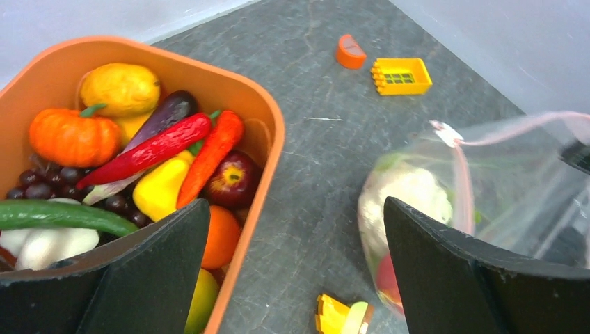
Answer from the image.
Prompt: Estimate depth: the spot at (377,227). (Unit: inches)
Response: 12.3 inches.

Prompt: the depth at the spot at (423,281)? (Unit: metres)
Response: 0.102 metres.

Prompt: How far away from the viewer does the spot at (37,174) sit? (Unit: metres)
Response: 0.323 metres.

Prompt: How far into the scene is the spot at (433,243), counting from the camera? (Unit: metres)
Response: 0.094 metres.

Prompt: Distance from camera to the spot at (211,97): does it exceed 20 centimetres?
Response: Yes.

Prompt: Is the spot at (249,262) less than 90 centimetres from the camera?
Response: Yes.

